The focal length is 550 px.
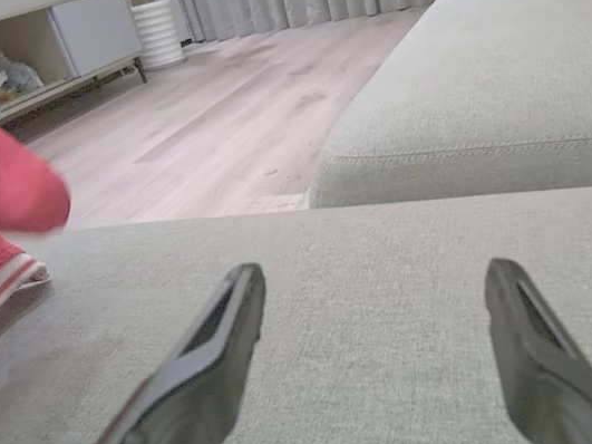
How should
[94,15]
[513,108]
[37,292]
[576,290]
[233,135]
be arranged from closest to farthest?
[576,290], [37,292], [513,108], [233,135], [94,15]

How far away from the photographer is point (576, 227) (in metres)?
0.29

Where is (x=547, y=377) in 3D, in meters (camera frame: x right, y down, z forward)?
(0.036, 0.022, 0.074)

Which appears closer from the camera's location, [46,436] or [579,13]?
[46,436]

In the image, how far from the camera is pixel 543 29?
28.34 inches

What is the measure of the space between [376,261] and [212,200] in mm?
1155

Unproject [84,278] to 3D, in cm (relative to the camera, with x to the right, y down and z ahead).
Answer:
(-13.7, 3.7, 37.7)

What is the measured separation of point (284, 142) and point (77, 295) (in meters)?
1.38

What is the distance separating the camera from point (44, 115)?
2.88 m

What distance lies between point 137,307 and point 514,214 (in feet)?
0.74

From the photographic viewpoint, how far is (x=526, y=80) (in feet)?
1.87

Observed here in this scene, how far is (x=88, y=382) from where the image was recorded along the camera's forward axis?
267 millimetres

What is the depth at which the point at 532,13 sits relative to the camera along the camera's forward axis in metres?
0.81

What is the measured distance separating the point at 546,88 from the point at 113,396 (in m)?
0.50

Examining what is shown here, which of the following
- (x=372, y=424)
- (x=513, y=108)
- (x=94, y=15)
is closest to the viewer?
(x=372, y=424)

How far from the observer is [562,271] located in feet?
0.81

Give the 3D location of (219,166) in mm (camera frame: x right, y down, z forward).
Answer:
(-220, -160, 1647)

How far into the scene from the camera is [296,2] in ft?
12.02

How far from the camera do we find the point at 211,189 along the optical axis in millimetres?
1499

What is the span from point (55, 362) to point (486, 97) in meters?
0.47

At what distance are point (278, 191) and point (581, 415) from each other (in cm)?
132.1

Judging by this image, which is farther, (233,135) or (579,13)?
(233,135)

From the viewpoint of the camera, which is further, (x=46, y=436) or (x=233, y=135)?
(x=233, y=135)
